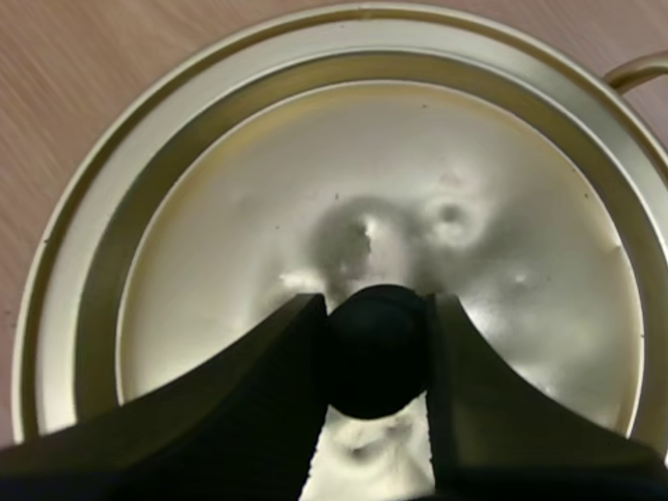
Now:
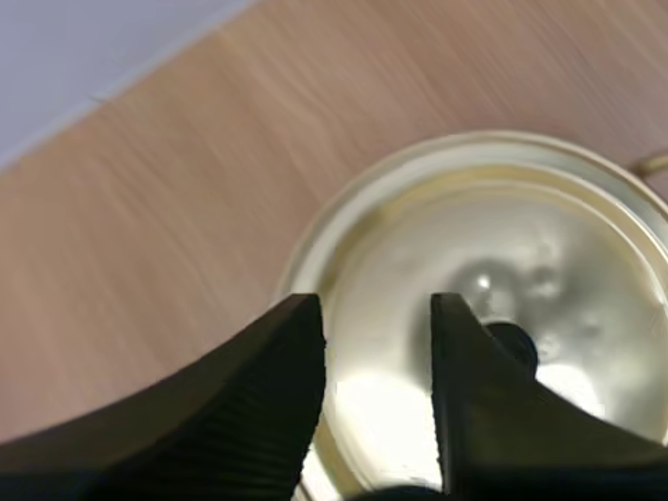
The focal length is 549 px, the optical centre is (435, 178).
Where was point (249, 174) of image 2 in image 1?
[93, 109]
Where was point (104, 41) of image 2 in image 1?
out of view
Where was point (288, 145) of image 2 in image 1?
[145, 70]
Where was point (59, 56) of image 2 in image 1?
out of view
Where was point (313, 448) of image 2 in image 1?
hidden
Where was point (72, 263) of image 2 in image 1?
out of view
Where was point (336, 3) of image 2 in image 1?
out of view
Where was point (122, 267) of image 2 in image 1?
out of view
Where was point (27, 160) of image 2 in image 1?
out of view
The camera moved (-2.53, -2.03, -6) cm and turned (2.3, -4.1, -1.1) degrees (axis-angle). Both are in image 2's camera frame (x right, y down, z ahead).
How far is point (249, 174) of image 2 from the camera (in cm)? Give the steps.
Match in image 1: (93, 109)
Lens distortion: small
Without the rotation = (93, 109) rotated by (-2.3, 4.1, 1.1) degrees = (148, 128)
Disparity in x = 148 - 249 = -101 px
Pixels from centre = 148 - 435 = -287 px
Depth = (focal length * move right - pixels from centre * move ahead) / disparity = (549 * (-2.53) - (-287) * (-6)) / (-101) = (-1388.97 - 1722) / (-101) = -3110.97 / (-101) = 30.8 cm
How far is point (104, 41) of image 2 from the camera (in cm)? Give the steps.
Match in image 1: out of view, so can't triangulate
Depth by eye: about 28.2 cm
